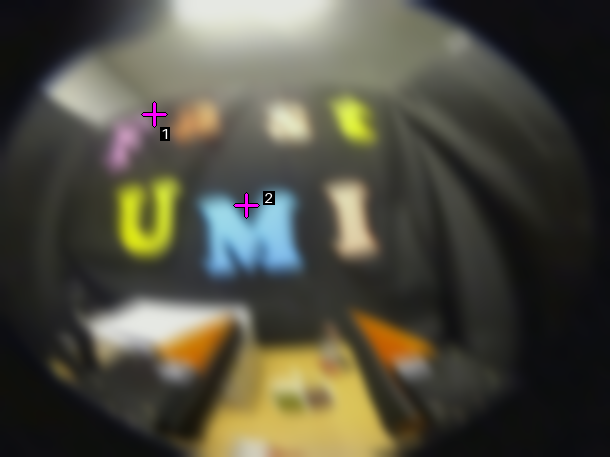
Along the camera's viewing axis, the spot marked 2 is 704 mm out.
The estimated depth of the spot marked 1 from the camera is 636 mm.
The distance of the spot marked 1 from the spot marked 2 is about 767 mm.
